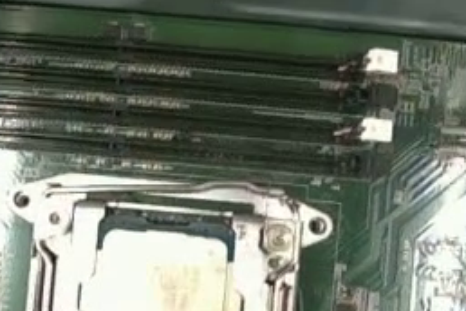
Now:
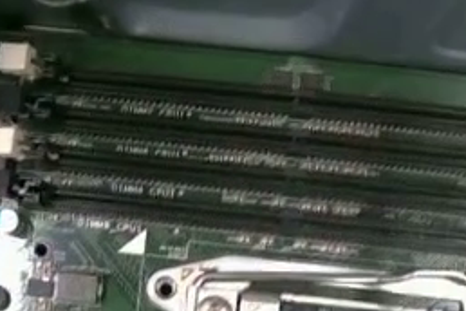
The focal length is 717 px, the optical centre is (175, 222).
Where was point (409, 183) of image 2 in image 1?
[211, 113]
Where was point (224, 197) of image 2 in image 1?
[67, 127]
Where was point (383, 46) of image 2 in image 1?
[188, 3]
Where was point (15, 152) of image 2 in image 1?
out of view
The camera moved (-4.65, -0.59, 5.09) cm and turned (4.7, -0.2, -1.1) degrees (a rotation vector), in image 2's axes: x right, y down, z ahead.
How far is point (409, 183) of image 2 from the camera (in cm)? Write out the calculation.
Same point in image 1: (211, 113)
Lens distortion: small
Corrected for the turn = (211, 113) rotated by (-4.7, 0.2, 1.1) degrees = (215, 173)
Parallax in x = 215 - 409 = -194 px
Pixels from centre = 215 - 175 = 40 px
Depth = (focal length * move right - pixels from centre * move ahead) / parallax = (717 * (-4.65) - 40 * 5.09) / (-194) = (-3334.05 - 203.6) / (-194) = -3537.65 / (-194) = 18.2 cm
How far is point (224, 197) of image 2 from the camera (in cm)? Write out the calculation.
Same point in image 1: (67, 127)
Lens distortion: small
Corrected for the turn = (67, 127) rotated by (-4.7, 0.2, 1.1) degrees = (72, 184)
Parallax in x = 72 - 224 = -152 px
Pixels from centre = 72 - 175 = -103 px
Depth = (focal length * move right - pixels from centre * move ahead) / parallax = (717 * (-4.65) - (-103) * 5.09) / (-152) = (-3334.05 - (-524.27)) / (-152) = -2809.78 / (-152) = 18.5 cm
